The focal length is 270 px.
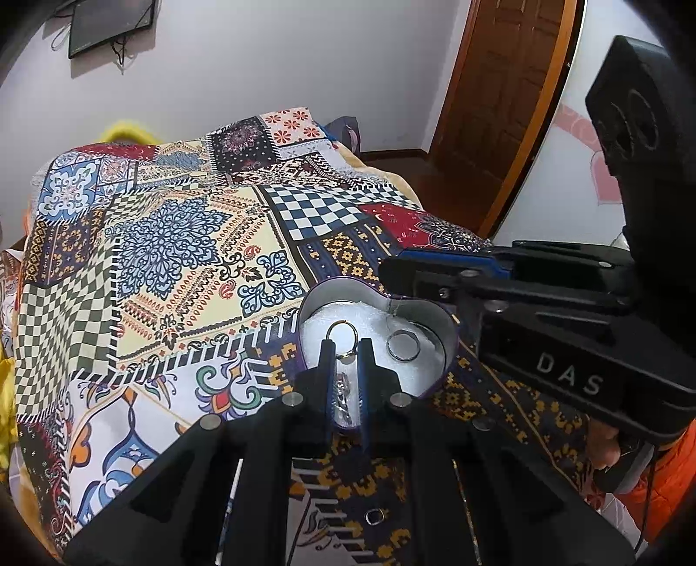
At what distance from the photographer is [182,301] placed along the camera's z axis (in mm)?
179

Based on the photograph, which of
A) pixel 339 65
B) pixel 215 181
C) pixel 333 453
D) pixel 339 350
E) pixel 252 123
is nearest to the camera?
pixel 333 453

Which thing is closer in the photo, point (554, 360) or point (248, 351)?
point (554, 360)

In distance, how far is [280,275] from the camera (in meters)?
0.214

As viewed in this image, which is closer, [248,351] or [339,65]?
[248,351]

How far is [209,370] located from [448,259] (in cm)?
16.1

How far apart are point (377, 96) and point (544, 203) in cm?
119.3

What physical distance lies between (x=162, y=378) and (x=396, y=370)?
157 millimetres

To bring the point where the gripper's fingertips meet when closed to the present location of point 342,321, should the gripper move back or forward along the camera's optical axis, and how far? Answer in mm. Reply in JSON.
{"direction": "forward", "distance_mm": 43}

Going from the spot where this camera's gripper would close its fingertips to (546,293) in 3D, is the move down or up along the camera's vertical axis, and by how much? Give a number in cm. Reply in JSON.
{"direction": "up", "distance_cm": 3.1}

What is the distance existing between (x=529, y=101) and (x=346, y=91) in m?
1.105

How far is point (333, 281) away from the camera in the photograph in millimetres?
178

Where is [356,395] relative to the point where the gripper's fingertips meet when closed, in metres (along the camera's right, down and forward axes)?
(0.005, 0.027, 0.006)

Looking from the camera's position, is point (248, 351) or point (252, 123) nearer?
point (248, 351)

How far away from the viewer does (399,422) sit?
72mm

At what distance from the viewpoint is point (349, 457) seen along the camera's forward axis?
130 millimetres

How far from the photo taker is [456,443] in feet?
0.201

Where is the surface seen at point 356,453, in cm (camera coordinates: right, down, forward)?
(0.4, 10.0, 13.2)

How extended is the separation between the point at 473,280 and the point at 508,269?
0.035 meters

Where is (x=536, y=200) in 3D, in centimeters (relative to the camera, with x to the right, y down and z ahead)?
(78.4, -34.0, 88.2)

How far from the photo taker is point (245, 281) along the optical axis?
202 mm

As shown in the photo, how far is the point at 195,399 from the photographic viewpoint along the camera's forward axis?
141 millimetres

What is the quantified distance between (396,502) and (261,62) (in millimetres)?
1464

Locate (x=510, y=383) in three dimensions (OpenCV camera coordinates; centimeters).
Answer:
(11.6, 7.3, 15.6)

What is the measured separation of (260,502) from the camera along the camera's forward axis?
0.040m

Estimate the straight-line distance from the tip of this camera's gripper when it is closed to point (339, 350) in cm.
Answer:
3.0

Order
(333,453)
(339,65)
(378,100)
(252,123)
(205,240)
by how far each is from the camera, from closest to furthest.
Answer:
(333,453)
(205,240)
(252,123)
(339,65)
(378,100)
